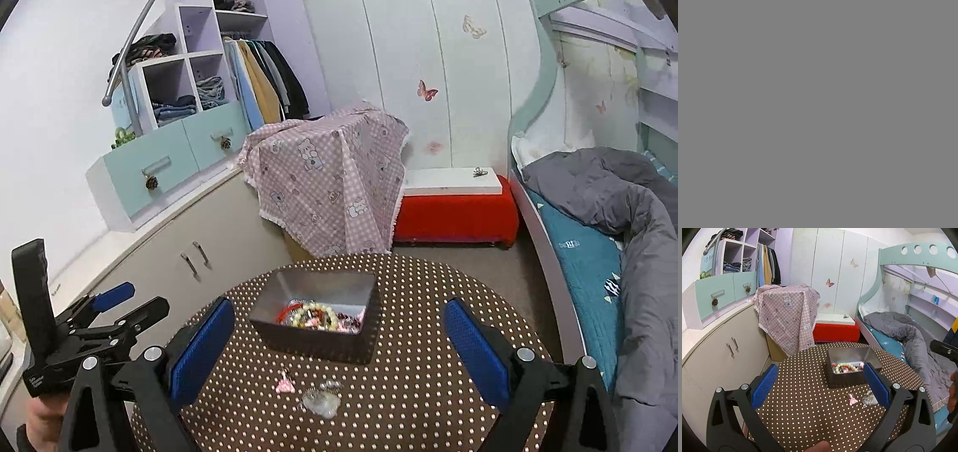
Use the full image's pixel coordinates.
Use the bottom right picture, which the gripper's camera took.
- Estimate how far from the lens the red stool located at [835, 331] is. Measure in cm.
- Around 145.4 centimetres.
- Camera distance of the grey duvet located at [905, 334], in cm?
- It's roughly 89.4 centimetres from the lens.
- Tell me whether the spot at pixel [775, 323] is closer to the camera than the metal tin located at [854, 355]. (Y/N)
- N
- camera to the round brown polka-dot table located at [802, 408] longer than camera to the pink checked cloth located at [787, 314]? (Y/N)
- N
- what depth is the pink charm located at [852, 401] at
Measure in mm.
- The pink charm located at [852, 401] sits about 215 millimetres away.
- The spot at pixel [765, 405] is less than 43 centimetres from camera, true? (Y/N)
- Y
